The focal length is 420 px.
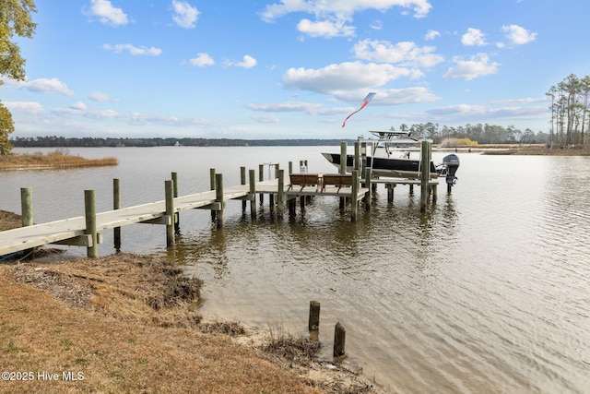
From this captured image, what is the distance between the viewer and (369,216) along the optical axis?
20.5 meters

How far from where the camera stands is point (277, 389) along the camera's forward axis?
4.93 meters

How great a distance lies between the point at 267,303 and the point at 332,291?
5.59 feet

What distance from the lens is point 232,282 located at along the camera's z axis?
1069 cm

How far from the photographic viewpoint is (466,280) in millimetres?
10922

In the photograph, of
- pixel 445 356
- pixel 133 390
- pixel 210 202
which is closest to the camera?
pixel 133 390

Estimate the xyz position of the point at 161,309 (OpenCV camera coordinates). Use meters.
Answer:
(-2.61, 2.20, 8.17)

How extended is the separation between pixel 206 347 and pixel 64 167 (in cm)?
5872

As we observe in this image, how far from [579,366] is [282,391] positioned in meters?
5.19

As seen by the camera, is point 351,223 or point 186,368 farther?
point 351,223

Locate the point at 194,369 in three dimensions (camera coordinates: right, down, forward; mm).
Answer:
(-1229, 2099, 5086)

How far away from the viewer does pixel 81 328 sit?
5.93 meters

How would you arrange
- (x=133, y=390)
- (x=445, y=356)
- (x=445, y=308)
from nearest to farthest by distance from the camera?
1. (x=133, y=390)
2. (x=445, y=356)
3. (x=445, y=308)

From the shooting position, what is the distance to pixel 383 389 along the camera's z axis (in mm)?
5969

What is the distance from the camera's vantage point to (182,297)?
29.9 ft

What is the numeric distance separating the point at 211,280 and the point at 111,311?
3.79 metres

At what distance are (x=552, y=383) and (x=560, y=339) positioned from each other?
174cm

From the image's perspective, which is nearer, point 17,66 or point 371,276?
point 371,276

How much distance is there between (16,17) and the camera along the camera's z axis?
17828mm

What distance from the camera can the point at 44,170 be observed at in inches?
2047

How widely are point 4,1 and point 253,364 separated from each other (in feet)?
62.8

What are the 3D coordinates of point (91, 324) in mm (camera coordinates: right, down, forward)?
(-3000, 1878, 6164)

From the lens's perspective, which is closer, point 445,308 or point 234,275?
point 445,308
